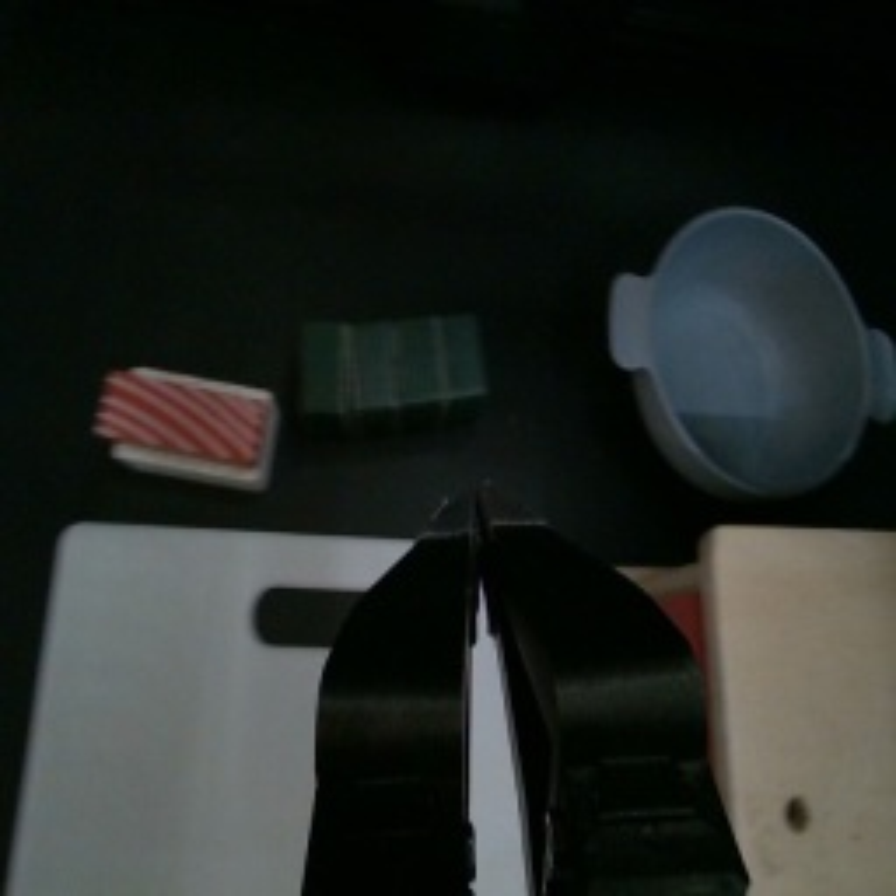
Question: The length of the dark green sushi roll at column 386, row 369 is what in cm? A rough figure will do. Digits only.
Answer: 10

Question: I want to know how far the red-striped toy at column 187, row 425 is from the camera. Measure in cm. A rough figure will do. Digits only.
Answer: 28

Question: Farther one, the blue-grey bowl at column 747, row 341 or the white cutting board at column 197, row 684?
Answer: blue-grey bowl

